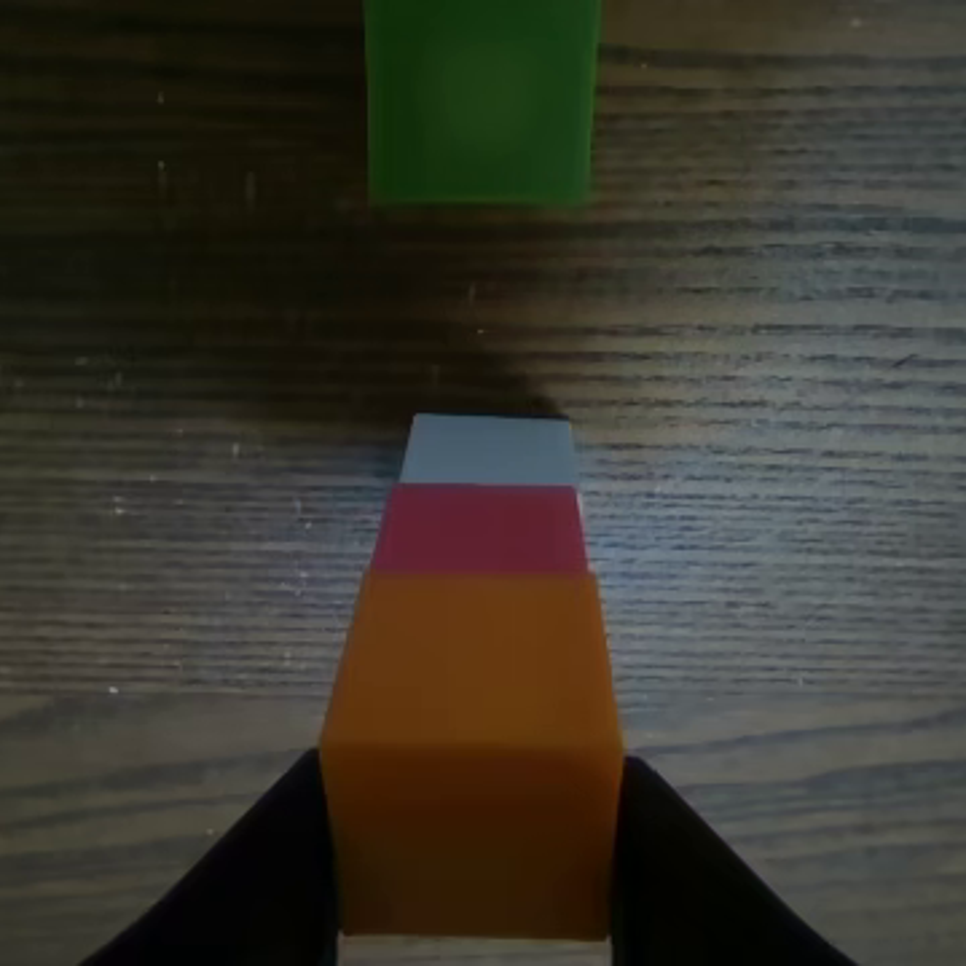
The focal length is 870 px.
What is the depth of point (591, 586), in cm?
9.9
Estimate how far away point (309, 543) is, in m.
0.154
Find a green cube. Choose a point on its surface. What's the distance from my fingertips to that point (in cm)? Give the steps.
Where the fingertips would meet: pixel (465, 807), depth ≈ 9.6 cm
Green cube: pixel (478, 63), depth ≈ 9.7 cm
Ahead = object depth − fingertip depth = 9.7 − 9.6 = 0.1 cm
Right of the fingertips ≈ 0.1 cm
Down from the fingertips ≈ -8.3 cm
Distance = √(ahead² + right² + down²) = √(0.1² + 0.1² + (-8.3)²) = 8.3 cm
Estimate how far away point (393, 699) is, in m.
0.082
